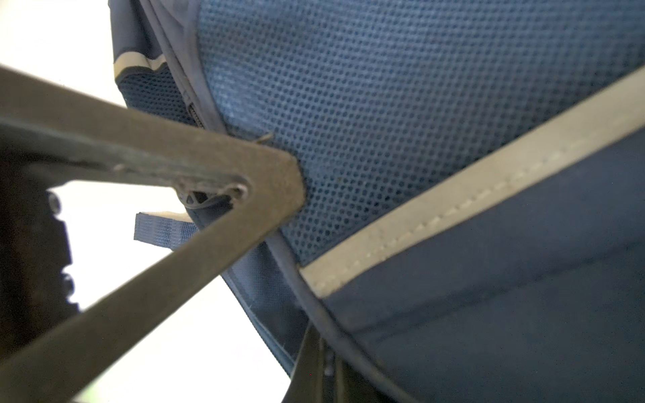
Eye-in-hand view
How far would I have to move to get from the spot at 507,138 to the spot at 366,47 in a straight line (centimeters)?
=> Around 4.5 centimeters, point to point.
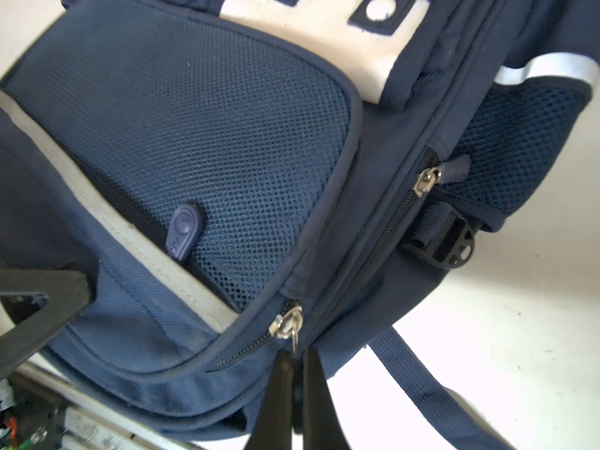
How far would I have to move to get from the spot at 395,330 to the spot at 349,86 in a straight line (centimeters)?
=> Around 16.6 centimeters, point to point.
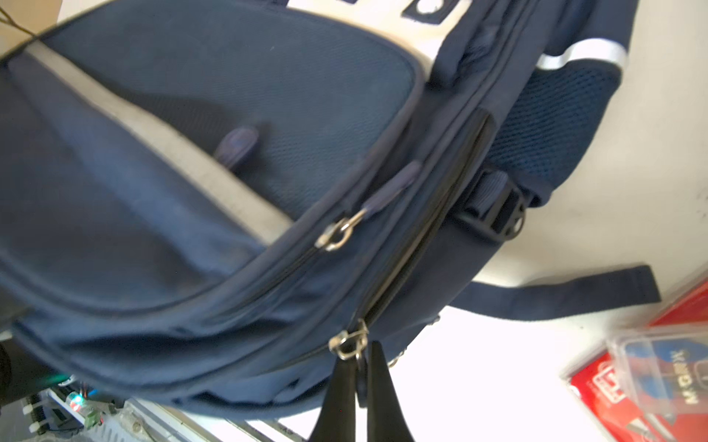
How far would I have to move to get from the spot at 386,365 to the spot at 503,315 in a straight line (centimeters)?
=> Around 15.9 centimeters, point to point.
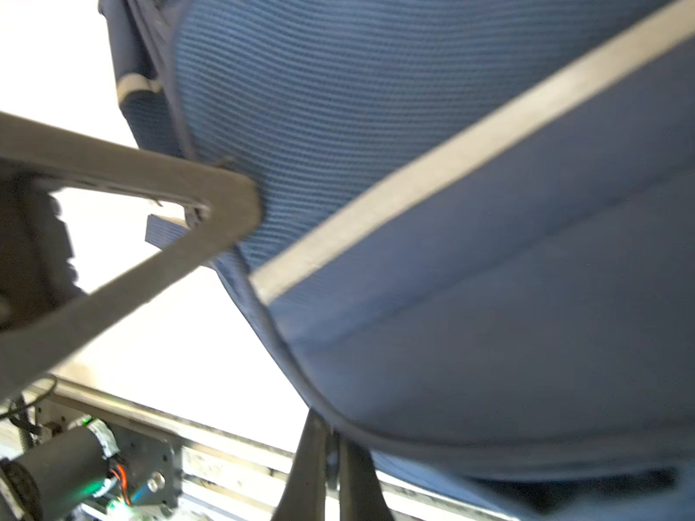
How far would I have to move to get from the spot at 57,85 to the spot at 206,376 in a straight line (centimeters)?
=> Around 31.7 centimeters, point to point.
